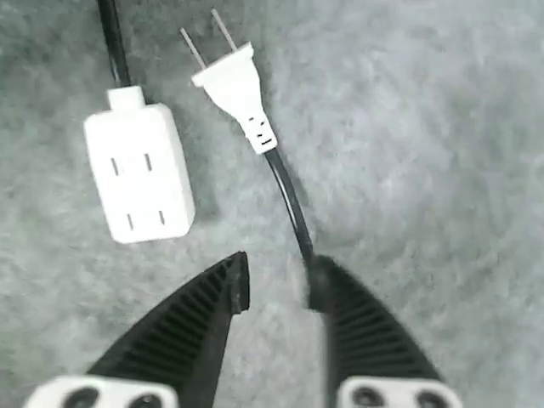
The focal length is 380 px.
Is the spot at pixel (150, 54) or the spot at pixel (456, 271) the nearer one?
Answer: The spot at pixel (150, 54).
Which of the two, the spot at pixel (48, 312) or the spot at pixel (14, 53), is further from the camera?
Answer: The spot at pixel (48, 312).
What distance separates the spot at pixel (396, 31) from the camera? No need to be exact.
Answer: 14 centimetres.
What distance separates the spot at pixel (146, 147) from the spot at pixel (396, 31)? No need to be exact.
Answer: 10 centimetres.
